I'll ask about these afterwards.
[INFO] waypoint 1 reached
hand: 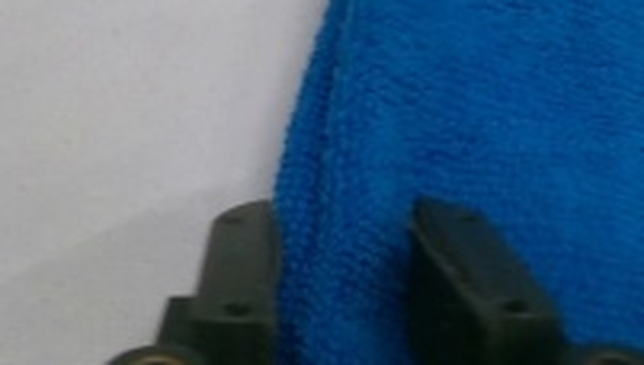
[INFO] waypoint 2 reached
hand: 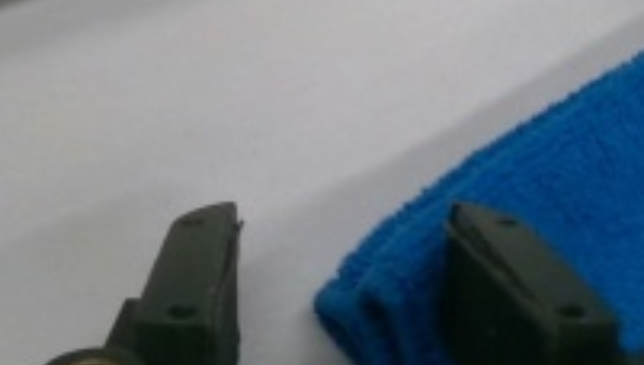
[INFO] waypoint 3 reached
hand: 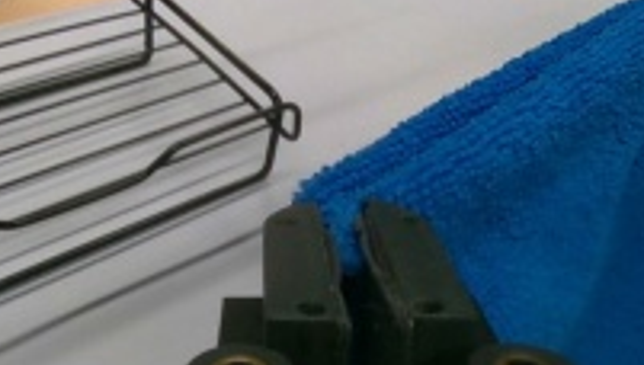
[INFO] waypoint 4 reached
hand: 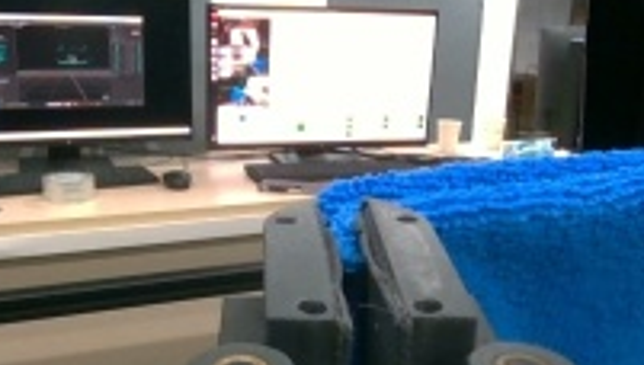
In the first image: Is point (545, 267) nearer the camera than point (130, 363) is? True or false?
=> false
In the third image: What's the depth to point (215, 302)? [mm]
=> 259
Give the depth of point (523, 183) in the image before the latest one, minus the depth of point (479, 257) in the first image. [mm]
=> 58
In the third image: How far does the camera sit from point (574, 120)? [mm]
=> 153
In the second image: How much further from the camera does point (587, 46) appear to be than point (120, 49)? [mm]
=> 32
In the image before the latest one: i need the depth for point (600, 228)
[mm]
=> 159
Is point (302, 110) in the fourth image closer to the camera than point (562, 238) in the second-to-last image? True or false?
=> false
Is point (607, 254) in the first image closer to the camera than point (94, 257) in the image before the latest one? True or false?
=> true
